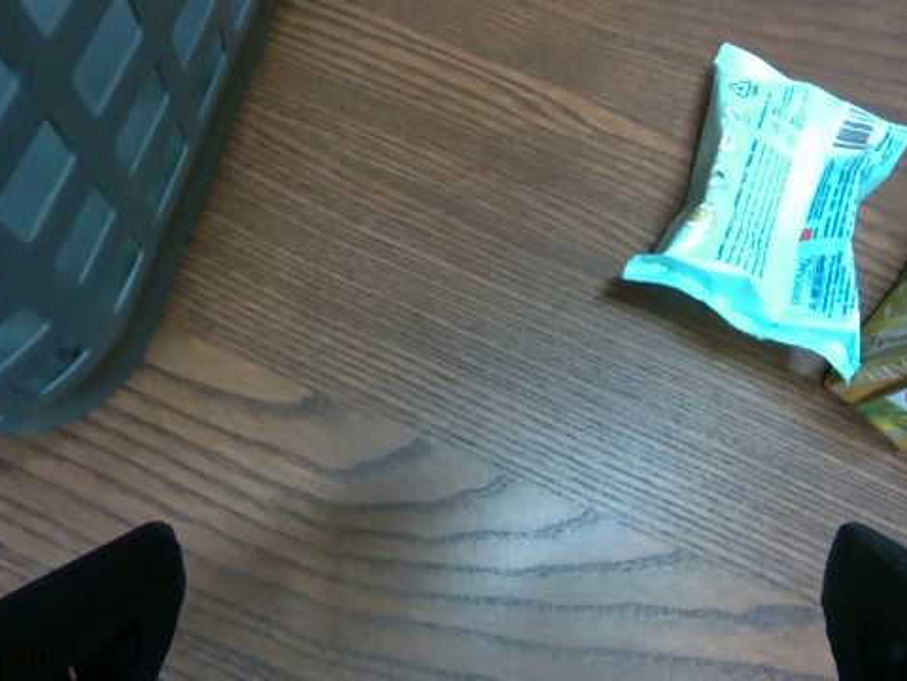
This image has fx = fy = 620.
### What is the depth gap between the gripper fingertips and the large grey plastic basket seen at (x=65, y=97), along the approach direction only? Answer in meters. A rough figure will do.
0.06m

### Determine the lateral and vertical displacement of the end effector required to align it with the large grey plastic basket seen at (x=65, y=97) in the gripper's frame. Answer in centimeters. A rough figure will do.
9cm to the left, 6cm up

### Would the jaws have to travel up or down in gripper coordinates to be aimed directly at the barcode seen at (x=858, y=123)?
up

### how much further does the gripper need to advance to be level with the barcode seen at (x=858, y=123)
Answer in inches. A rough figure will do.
7in

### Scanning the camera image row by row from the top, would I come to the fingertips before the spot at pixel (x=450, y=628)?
yes

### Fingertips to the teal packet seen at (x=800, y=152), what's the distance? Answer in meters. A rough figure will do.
0.21m

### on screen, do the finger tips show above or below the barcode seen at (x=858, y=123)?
below

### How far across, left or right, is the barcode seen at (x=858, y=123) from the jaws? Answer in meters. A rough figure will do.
0.14m to the right

